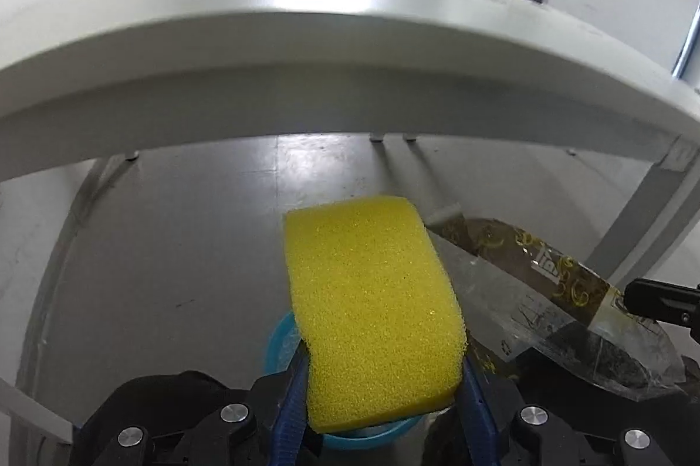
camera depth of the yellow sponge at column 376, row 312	0.12 m
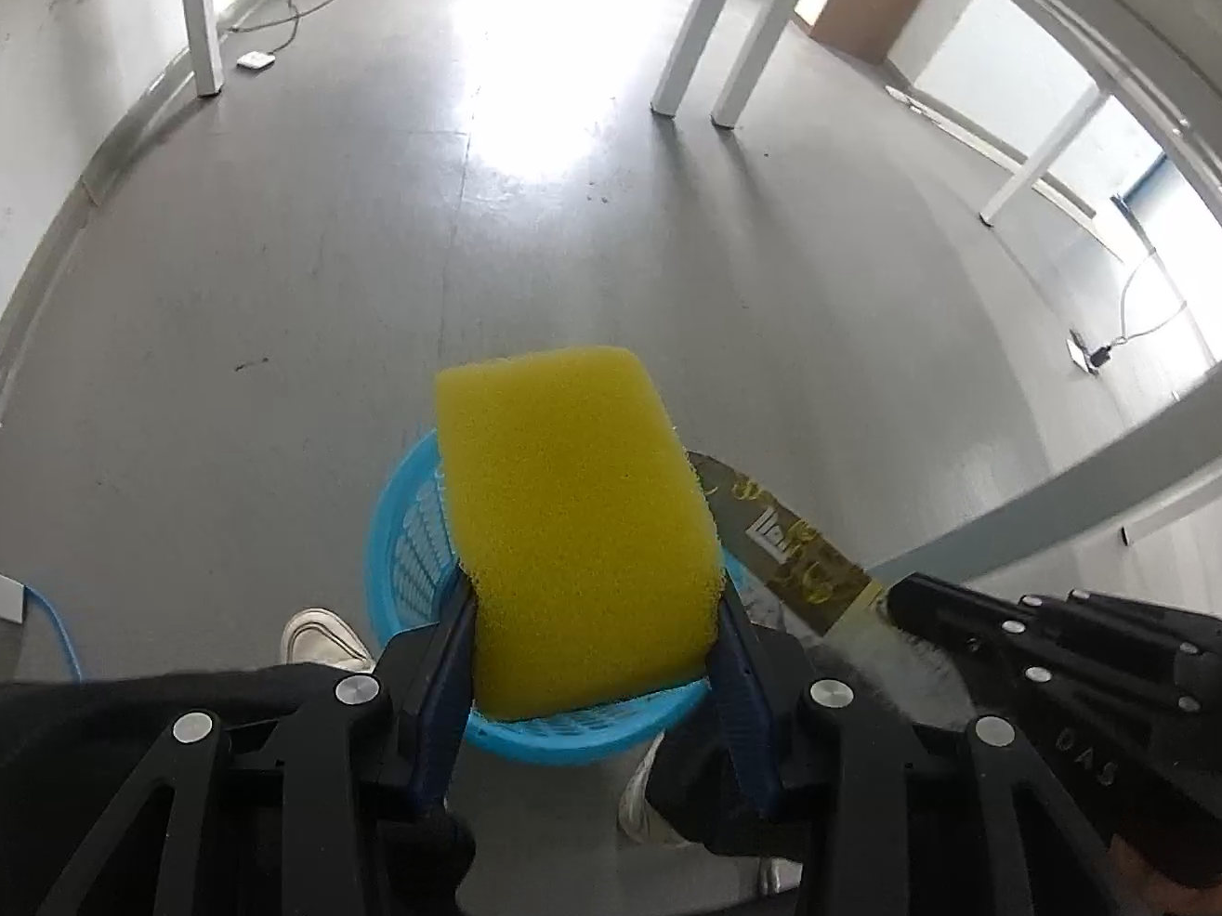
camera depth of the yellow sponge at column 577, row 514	0.12 m
